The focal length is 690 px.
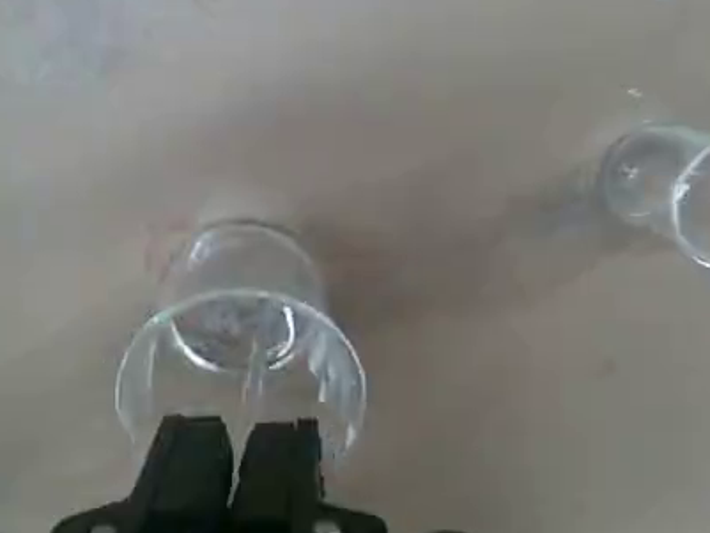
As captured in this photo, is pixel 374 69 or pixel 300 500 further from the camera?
pixel 374 69

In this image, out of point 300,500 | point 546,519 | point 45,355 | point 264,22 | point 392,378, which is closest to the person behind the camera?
point 300,500

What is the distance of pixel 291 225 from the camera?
0.977 ft

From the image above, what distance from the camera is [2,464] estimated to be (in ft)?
1.019

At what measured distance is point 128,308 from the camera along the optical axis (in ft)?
0.975

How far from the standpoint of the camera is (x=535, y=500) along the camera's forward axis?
1.186ft

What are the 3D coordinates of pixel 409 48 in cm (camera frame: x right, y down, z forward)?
(2.2, -9.0, 28.3)

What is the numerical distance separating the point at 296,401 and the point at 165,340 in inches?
2.57

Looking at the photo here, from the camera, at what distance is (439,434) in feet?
1.120

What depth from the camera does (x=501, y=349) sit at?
1.090 feet

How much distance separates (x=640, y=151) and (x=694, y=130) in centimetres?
2.6

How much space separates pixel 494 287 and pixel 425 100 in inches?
3.62

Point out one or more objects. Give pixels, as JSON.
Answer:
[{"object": "very thin glass rod", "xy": [236, 393]}, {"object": "beaker", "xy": [241, 349]}]

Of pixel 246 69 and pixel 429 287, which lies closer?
pixel 246 69

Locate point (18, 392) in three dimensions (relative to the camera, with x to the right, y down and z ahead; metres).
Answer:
(-0.154, 0.058, 0.301)

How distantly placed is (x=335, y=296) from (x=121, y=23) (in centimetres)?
14.7

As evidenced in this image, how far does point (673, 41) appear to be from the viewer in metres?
0.301

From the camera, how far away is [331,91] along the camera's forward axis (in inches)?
11.16
